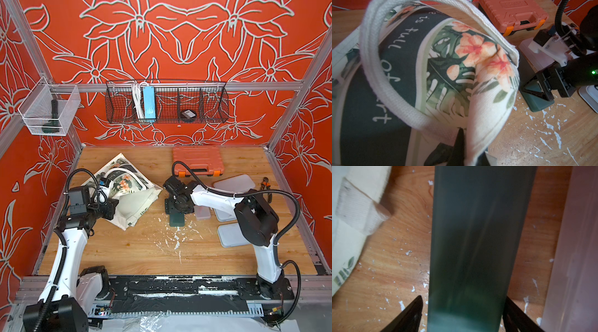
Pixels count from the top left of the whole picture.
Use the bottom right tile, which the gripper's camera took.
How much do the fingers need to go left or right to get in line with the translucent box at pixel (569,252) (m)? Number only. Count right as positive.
0.097
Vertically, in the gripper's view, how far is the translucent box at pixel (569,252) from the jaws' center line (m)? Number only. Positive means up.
0.046
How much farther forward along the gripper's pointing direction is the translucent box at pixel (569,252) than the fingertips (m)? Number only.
0.012
